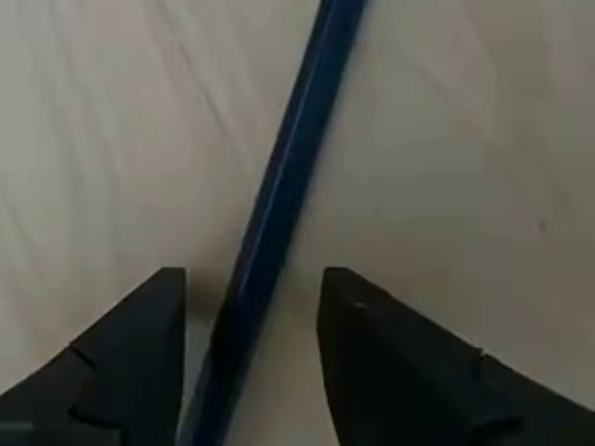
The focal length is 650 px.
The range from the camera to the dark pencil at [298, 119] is 4.2 inches.
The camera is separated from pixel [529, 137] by 4.5 inches.
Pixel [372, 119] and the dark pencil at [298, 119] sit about 0.5 inches from each other.
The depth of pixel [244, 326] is 4.2 inches.
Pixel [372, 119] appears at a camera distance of 4.4 inches.
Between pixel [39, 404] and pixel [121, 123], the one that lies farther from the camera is pixel [121, 123].
